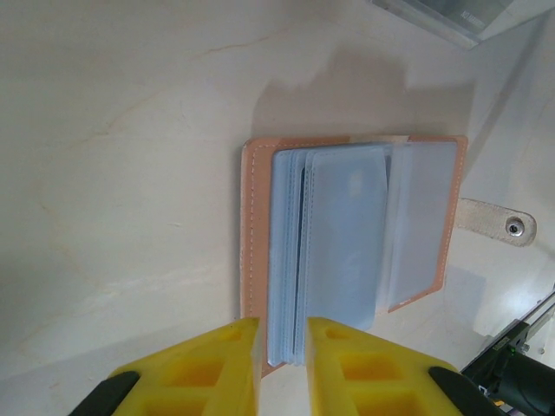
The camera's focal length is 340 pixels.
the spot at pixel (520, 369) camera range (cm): 38.7
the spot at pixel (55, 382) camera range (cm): 10.1
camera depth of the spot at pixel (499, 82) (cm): 24.9
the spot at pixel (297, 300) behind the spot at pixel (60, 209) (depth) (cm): 5.2
